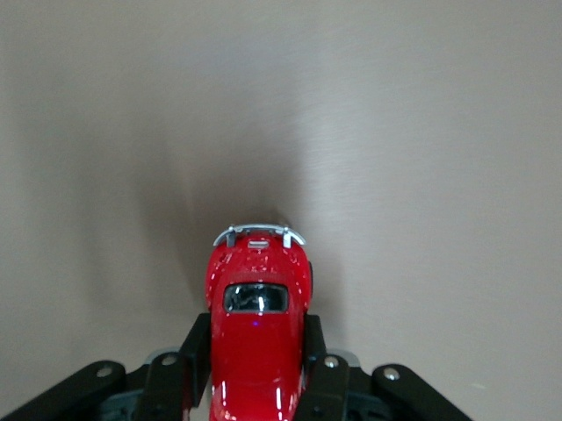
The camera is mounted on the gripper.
| camera range to the surface at (x=518, y=46) (centimetres) | 16.4 |
| farther of the surface at (x=104, y=383) and the surface at (x=176, y=278) | surface at (x=176, y=278) |
| the surface at (x=491, y=222) depth (centimetres) | 17.5 |
| sensor-to-surface at (x=303, y=310) distance (centimetres) | 14.4 |
| viewer distance to the surface at (x=270, y=268) (centimetres) | 13.5 |
| camera depth of the surface at (x=102, y=57) (centimetres) | 14.9 |
| direct distance the surface at (x=104, y=383)–the surface at (x=518, y=46) (centimetres) | 22.3 |
